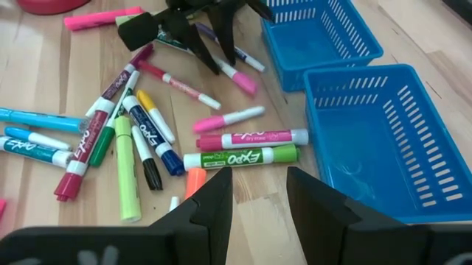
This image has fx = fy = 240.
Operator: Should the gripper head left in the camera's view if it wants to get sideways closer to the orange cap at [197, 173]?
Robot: Yes.
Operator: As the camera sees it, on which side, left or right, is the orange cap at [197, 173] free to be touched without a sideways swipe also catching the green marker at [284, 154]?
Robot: Left.
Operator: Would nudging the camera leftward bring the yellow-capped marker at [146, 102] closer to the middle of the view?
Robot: Yes.
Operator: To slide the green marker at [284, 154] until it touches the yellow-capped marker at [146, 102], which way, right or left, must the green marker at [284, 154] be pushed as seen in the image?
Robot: Left.
